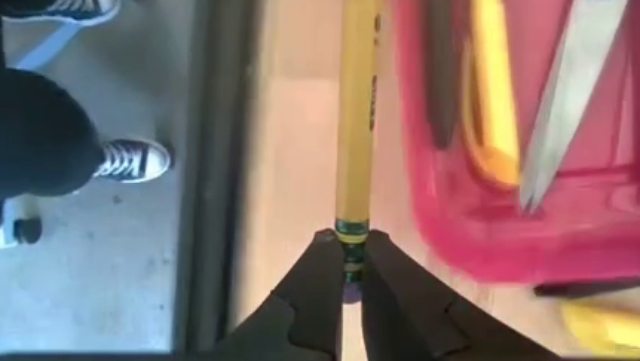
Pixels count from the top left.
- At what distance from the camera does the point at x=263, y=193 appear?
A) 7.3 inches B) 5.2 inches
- A) 7.3 inches
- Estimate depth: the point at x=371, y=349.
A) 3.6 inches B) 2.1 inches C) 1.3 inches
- A) 3.6 inches
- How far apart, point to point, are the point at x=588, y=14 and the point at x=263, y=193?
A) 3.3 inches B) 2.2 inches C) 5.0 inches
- C) 5.0 inches
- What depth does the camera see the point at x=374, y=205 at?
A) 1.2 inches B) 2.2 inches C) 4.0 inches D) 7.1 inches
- D) 7.1 inches
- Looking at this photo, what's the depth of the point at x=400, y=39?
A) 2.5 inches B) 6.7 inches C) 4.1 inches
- B) 6.7 inches
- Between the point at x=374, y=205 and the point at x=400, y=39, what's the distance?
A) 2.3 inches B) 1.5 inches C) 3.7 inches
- A) 2.3 inches
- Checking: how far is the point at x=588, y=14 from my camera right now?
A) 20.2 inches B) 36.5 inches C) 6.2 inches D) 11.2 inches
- C) 6.2 inches
